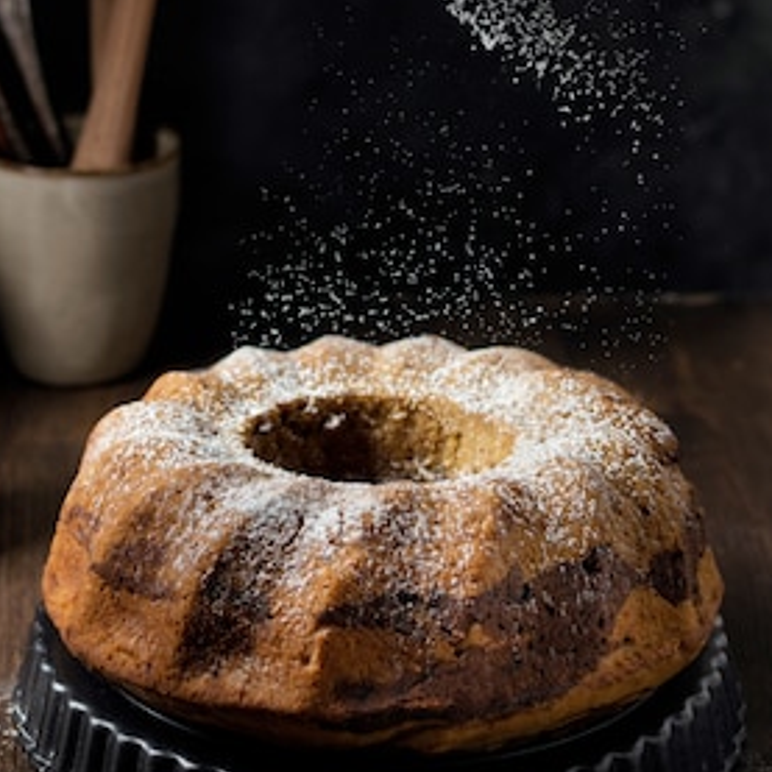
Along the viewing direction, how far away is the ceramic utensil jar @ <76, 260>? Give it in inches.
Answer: 52.8in
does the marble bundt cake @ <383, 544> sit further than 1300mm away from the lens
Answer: no
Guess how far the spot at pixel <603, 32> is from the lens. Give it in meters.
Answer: 1.407m
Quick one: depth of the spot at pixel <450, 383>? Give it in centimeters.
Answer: 110.5cm
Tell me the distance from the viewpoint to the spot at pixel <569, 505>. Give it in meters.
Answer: 1.010m
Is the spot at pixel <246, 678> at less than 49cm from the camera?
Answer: no
